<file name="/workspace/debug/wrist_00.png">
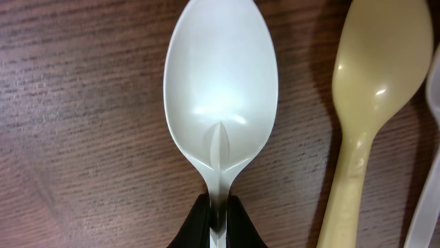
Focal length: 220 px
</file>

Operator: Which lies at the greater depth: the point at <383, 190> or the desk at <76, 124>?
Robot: My answer is the point at <383, 190>.
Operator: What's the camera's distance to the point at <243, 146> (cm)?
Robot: It's 8.3 centimeters away.
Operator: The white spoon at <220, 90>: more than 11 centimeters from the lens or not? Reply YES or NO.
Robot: NO
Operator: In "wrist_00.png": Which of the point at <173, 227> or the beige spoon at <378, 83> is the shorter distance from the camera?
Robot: The beige spoon at <378, 83> is nearer.
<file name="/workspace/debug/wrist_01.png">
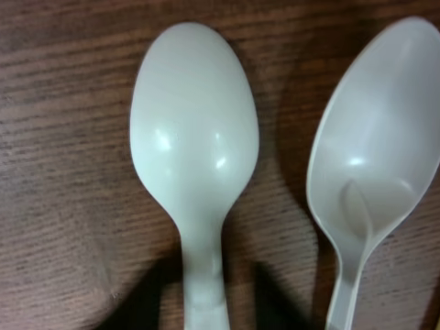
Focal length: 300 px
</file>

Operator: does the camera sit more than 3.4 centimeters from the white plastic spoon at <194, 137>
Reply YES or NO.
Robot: YES
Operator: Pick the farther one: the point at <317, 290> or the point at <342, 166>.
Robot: The point at <317, 290> lies farther out.
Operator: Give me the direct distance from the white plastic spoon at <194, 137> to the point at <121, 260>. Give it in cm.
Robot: Estimated: 4.9 centimeters.
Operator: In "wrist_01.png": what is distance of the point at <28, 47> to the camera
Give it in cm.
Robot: 7.4 centimeters or so.
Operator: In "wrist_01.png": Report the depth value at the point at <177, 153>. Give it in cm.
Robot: I'd estimate 7.5 centimeters.
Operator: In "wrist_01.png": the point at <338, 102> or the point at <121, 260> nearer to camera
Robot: The point at <338, 102> sits closer.
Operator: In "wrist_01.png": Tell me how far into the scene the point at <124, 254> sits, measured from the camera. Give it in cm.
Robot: Maybe 9.3 centimeters.
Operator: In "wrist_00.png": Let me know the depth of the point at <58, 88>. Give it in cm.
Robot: I'd estimate 7.9 centimeters.
